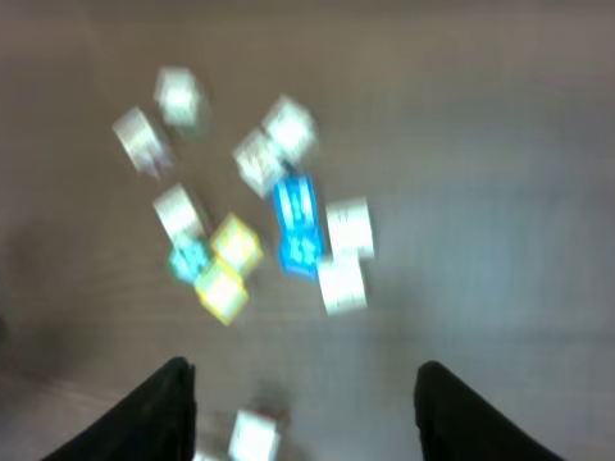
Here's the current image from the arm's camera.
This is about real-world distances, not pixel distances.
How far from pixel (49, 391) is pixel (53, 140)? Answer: 24.8cm
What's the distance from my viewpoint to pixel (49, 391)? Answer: 37.8cm
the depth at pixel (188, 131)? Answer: 39.4cm
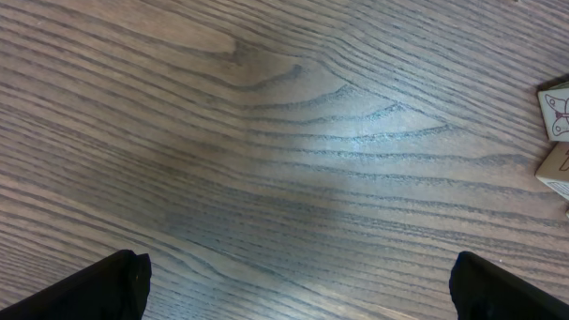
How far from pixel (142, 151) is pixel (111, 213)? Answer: 4.3cm
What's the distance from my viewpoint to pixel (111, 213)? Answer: 18.4cm
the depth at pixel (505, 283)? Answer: 7.1cm
